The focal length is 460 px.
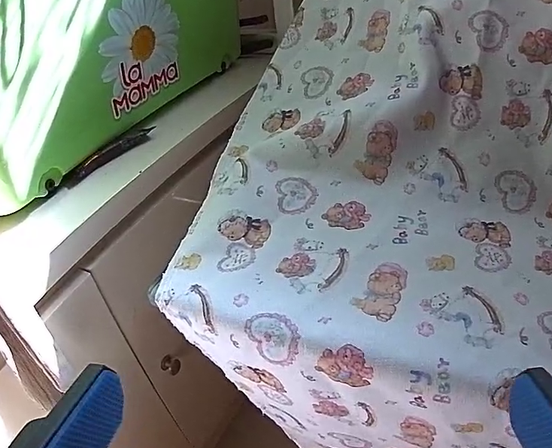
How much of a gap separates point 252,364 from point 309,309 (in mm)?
52

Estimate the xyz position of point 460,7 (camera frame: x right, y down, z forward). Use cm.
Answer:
(14.6, -17.7, 32.4)

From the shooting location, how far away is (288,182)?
13.99 inches

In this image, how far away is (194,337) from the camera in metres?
0.291

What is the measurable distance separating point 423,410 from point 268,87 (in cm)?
32.5

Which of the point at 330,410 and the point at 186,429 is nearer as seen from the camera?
the point at 330,410

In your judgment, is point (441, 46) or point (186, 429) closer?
point (441, 46)

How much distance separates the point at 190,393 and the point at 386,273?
1.113ft

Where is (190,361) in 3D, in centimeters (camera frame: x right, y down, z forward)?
(-9.9, 15.5, 50.5)

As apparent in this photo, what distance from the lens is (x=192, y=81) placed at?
0.506 meters

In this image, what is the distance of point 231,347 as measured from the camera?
27.3cm

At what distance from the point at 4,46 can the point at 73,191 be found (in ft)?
0.462

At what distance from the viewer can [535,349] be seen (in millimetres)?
212

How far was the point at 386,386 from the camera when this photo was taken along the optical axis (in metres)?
0.229

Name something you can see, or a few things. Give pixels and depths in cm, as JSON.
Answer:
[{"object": "bear-print cloth", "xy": [504, 125], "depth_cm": 31.9}, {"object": "green lidded box", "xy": [44, 34], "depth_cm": 30.6}]

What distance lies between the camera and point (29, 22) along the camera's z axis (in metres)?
0.290

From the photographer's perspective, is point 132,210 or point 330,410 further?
point 132,210

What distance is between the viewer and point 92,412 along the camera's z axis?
0.092 metres
